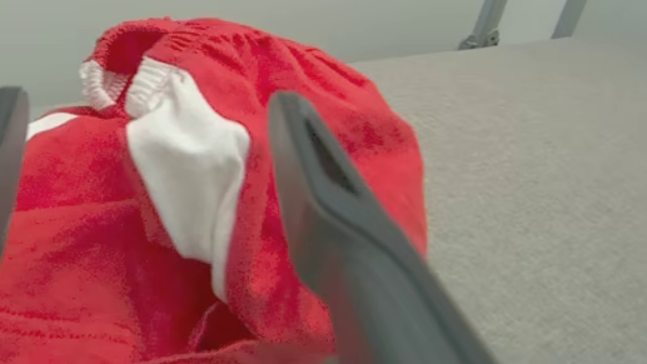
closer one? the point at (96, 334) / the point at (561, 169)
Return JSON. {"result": "point at (96, 334)"}
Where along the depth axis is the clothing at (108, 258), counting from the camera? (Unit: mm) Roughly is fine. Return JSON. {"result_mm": 182}
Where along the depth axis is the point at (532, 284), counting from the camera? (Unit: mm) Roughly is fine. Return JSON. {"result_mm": 362}
